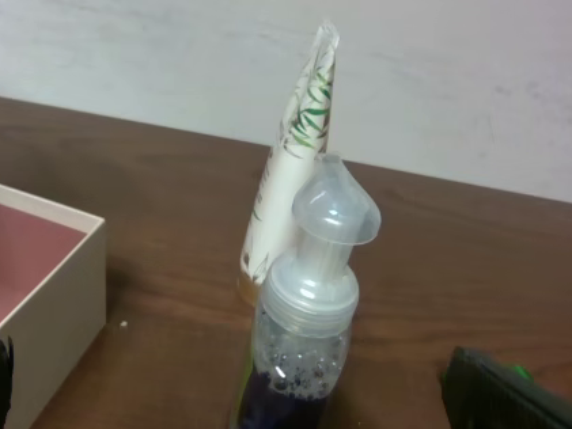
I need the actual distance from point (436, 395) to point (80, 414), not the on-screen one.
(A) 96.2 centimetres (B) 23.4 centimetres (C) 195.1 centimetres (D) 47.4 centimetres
B
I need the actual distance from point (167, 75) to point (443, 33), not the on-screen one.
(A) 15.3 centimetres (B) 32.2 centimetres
B
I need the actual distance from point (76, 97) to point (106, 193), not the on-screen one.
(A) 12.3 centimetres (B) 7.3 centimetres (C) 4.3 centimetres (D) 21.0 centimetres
D
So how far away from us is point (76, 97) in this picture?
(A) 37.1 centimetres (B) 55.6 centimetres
B
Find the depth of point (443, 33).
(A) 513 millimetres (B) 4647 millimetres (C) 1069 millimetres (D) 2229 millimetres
A
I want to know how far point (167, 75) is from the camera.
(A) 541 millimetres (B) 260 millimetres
A
